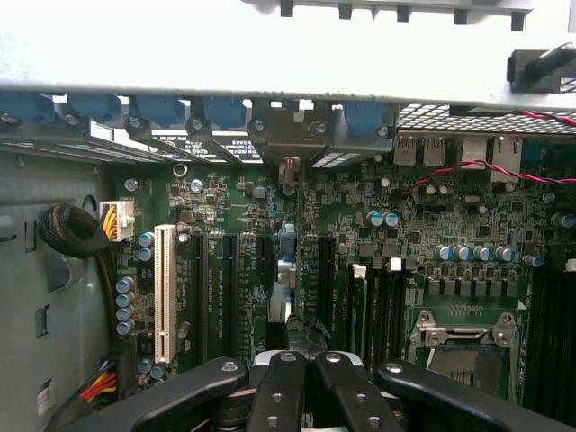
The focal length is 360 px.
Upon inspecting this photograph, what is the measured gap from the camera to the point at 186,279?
23.0cm

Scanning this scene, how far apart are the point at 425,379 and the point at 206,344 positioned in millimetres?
171

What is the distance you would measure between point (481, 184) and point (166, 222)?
0.206 meters

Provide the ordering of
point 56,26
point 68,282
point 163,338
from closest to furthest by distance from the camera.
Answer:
point 56,26
point 68,282
point 163,338

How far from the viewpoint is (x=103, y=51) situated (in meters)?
0.075

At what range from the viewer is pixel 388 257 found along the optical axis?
22.5 cm

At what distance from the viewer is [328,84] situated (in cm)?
7.6

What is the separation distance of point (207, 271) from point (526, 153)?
0.216m

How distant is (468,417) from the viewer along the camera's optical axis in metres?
0.078

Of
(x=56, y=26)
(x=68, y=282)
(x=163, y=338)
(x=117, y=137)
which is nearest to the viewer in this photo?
(x=56, y=26)

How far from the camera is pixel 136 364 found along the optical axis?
227 mm

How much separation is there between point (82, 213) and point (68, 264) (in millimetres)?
27

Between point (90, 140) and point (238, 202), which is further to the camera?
point (238, 202)

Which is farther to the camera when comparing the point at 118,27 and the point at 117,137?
the point at 117,137

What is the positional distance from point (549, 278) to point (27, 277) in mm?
302

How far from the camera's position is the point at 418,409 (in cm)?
9.1

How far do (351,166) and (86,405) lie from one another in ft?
0.663

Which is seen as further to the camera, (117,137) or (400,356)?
(400,356)

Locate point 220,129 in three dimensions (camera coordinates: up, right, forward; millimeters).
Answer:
(30, -22, 117)

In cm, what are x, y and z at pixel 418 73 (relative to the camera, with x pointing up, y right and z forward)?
(3.2, 2.9, 7.7)

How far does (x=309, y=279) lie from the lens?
0.232 metres

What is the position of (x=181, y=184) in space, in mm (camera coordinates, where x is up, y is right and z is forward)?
(23, -68, 226)

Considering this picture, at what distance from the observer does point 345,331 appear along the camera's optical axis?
23.3 cm
